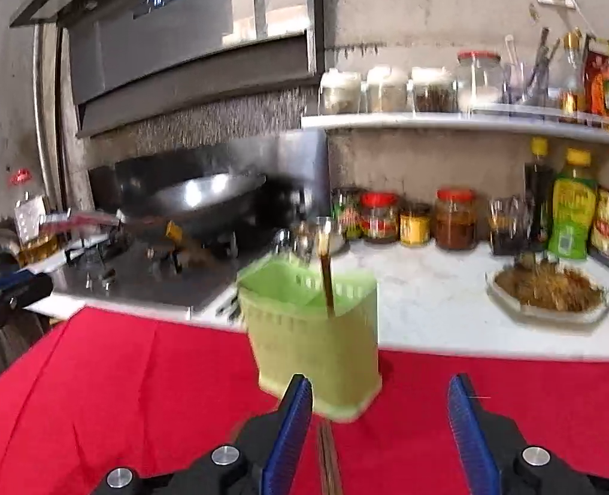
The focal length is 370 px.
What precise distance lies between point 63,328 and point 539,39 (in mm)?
1142

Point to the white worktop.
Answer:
(434, 304)

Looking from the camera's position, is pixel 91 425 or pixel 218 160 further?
pixel 218 160

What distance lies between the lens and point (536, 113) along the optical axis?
21.88 inches

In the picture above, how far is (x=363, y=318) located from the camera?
1.126ft

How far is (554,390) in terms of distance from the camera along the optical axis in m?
0.328

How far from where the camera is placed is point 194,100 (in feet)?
2.970

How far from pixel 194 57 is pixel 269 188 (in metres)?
0.412

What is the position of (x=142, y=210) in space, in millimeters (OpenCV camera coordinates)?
(-406, -100, 857)

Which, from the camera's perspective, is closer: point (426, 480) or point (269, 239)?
point (426, 480)

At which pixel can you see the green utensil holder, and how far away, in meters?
(314, 340), 0.339 meters

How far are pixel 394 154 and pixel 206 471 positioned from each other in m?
0.814

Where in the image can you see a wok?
(194, 202)

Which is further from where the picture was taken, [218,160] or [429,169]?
[218,160]

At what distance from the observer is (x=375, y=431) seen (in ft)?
1.104

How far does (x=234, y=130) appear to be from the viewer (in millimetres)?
933

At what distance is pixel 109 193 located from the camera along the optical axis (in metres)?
1.201

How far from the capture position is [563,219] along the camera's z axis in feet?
2.087

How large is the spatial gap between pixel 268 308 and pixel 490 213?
558 millimetres

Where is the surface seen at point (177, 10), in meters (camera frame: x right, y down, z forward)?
(-0.370, -0.634, 0.799)
